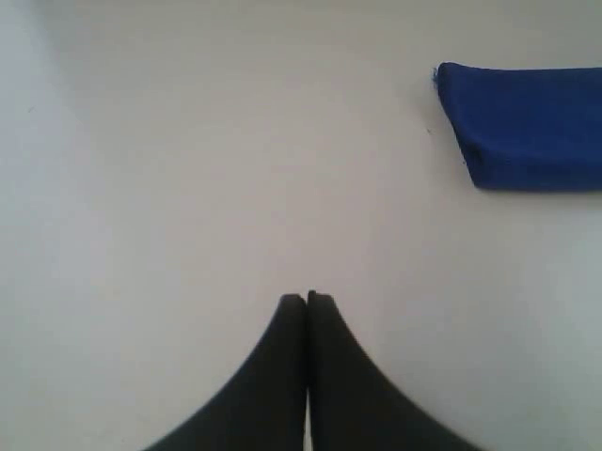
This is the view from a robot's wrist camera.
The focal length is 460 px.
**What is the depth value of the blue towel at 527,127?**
37.9 cm.

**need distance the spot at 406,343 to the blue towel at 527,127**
22.8 cm.

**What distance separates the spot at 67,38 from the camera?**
54.4 cm.

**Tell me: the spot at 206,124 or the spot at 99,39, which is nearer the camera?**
The spot at 206,124.

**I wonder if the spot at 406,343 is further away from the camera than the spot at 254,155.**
No.

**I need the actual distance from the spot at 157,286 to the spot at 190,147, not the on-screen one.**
14.3 cm.

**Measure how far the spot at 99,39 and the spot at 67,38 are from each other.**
3.7 cm.

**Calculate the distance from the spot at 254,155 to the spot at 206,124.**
6.6 cm.

